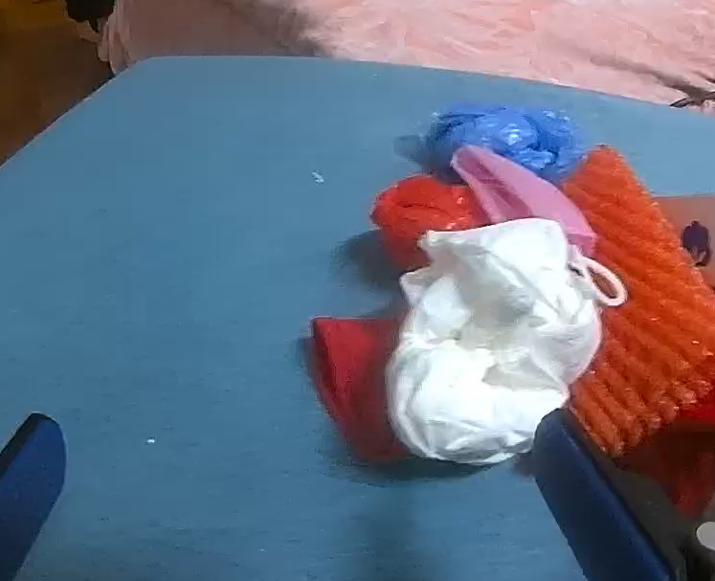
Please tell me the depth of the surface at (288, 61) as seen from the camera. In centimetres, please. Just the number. 46.5
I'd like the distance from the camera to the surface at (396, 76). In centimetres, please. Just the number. 44.8
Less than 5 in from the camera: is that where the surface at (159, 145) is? No
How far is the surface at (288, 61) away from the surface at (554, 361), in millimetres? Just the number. 387
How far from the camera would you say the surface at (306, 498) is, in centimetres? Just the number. 16.9
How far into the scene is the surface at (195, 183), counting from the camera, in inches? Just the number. 12.0
